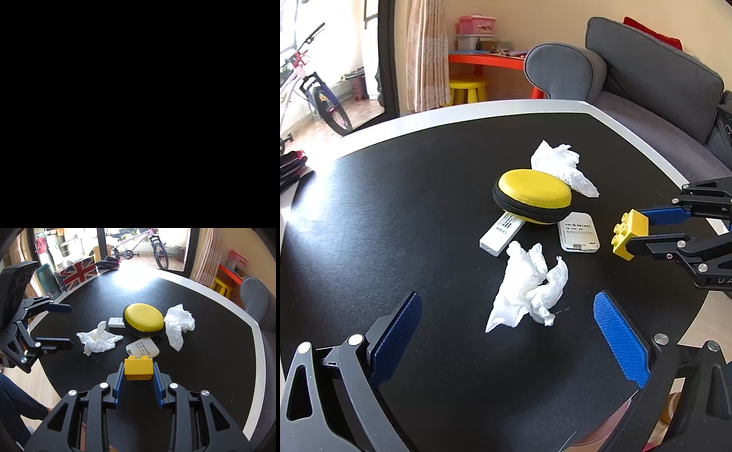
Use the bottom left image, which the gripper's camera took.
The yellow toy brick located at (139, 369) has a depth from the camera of 10.9 centimetres.
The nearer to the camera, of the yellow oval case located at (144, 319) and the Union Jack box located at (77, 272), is the yellow oval case.
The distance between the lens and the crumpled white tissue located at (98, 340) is 16.3 centimetres.
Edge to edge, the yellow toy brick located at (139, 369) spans 3.1 centimetres.
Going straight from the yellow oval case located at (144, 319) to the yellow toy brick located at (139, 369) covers 9.0 centimetres.
